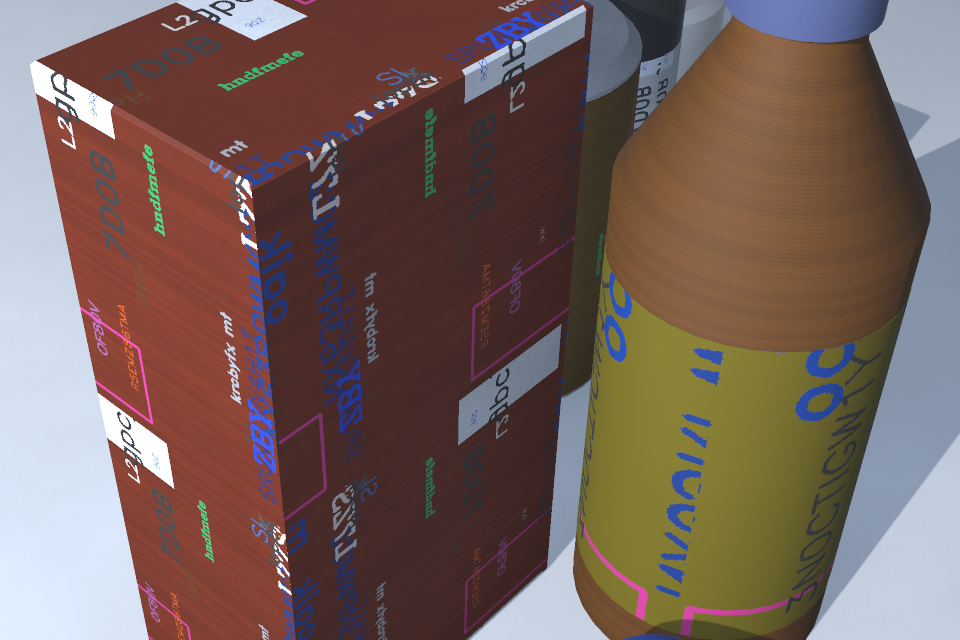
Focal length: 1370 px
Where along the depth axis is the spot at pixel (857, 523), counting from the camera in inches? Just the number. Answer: 14.8
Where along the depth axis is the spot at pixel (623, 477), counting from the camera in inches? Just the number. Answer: 12.2
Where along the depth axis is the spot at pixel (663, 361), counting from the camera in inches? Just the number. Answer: 11.1
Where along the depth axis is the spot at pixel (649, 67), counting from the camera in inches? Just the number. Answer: 16.3
